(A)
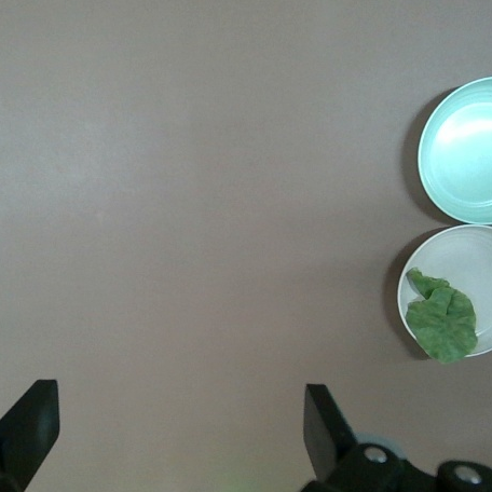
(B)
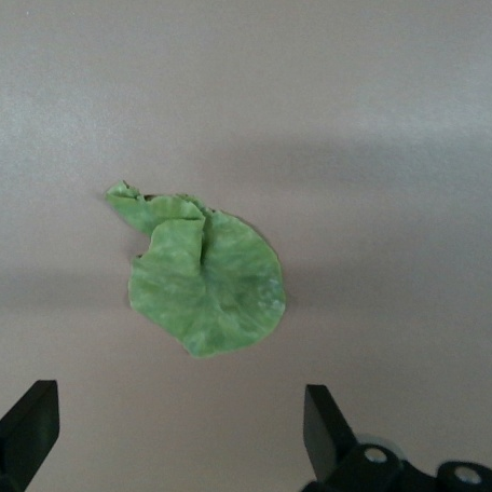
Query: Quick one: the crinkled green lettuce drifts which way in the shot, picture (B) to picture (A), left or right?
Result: right
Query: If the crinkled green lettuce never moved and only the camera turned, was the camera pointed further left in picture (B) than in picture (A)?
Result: no
